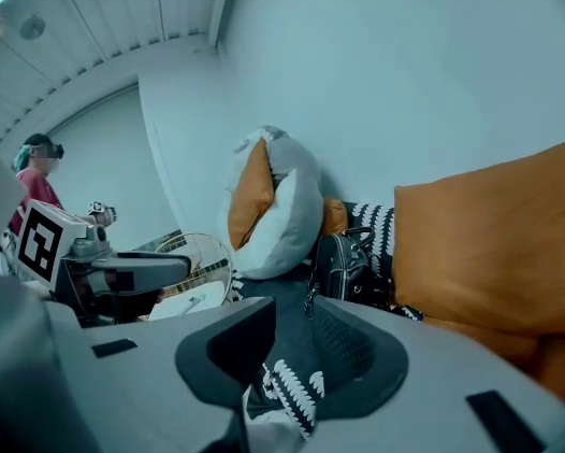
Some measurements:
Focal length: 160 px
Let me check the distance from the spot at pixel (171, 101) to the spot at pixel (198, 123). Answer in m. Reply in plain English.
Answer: Taking depth into account, the spot at pixel (171, 101) and the spot at pixel (198, 123) are 0.449 meters apart.
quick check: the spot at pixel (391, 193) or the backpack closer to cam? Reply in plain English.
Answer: Looking at the spot at pixel (391, 193) and the backpack, what sits nearer the lens is the backpack.
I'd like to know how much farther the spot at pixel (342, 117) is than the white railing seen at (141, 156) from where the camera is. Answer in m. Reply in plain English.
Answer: I can't spot any white railing.
